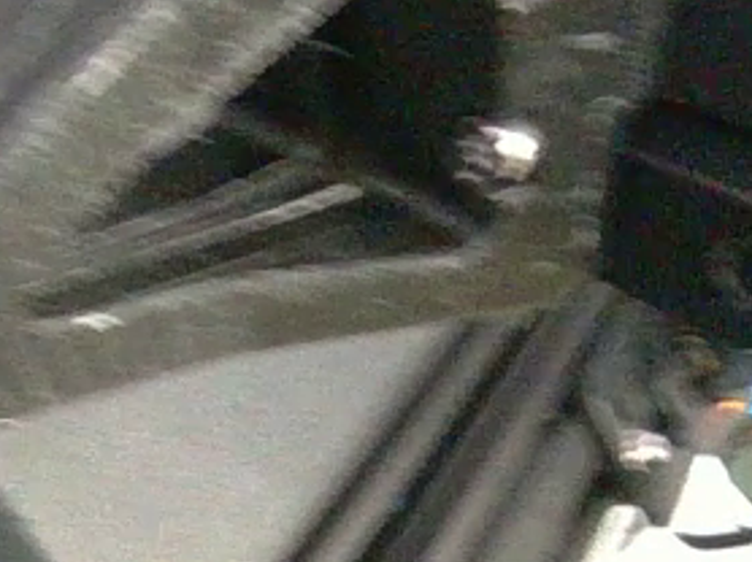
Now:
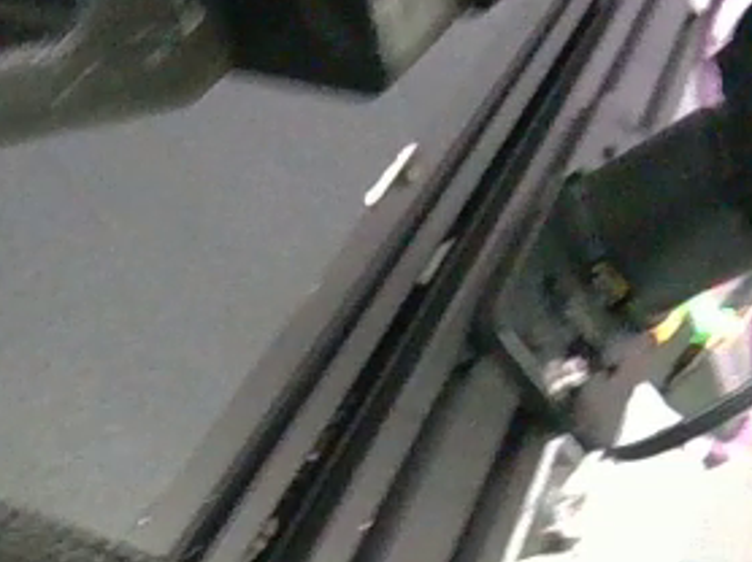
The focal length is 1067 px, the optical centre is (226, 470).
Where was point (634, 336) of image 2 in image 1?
[708, 406]
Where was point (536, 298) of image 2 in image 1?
[629, 369]
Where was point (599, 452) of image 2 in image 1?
[665, 530]
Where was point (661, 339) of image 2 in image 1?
[731, 409]
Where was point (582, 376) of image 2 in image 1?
[662, 452]
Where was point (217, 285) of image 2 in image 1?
hidden
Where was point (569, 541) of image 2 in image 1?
out of view
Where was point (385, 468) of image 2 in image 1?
[467, 526]
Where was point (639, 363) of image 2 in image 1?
[708, 435]
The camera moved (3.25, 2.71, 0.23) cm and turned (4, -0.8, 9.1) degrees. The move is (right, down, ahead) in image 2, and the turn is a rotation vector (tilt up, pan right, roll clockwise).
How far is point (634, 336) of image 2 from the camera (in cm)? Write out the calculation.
In image 1: (708, 406)
Lens distortion: small
Corrected for the turn = (708, 406) rotated by (-4, 0.8, -9.1) degrees = (714, 403)
Parallax in x = 714 − 634 = 80 px
Pixels from centre = 714 − 226 = 488 px
Depth = (focal length × move right − pixels from centre × move ahead) / parallax = (1067 × 3.25 − 488 × 0.23) / 80 = (3467.75 − 112.24) / 80 = 3355.51 / 80 = 41.9 cm
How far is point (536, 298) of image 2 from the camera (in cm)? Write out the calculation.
In image 1: (629, 369)
Lens distortion: small
Corrected for the turn = (629, 369) rotated by (-4, 0.8, -9.1) degrees = (628, 380)
Parallax in x = 628 − 536 = 92 px
Pixels from centre = 628 − 226 = 402 px
Depth = (focal length × move right − pixels from centre × move ahead) / parallax = (1067 × 3.25 − 402 × 0.23) / 92 = (3467.75 − 92.46) / 92 = 3375.29 / 92 = 36.7 cm
